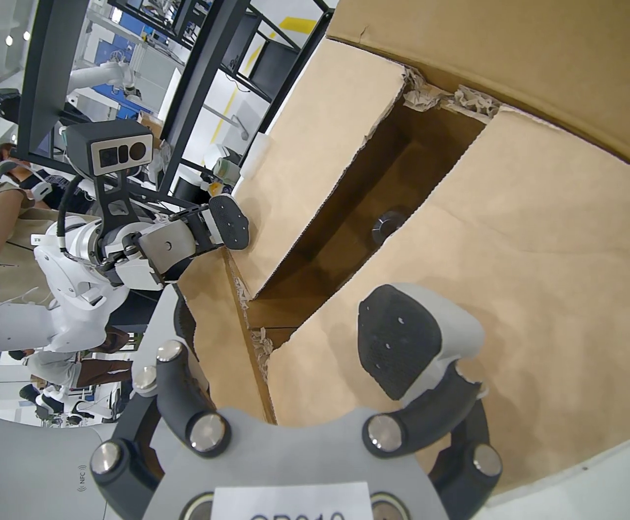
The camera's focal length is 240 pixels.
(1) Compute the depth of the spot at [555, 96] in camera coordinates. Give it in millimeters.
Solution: 82 mm
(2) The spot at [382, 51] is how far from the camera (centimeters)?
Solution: 15.1 cm
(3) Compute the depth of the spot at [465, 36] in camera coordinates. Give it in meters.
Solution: 0.109 m
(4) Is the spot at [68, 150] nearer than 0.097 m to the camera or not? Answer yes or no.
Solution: no
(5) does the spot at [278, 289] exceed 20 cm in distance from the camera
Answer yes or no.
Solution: yes
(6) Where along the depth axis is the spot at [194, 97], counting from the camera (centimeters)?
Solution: 61.8 cm
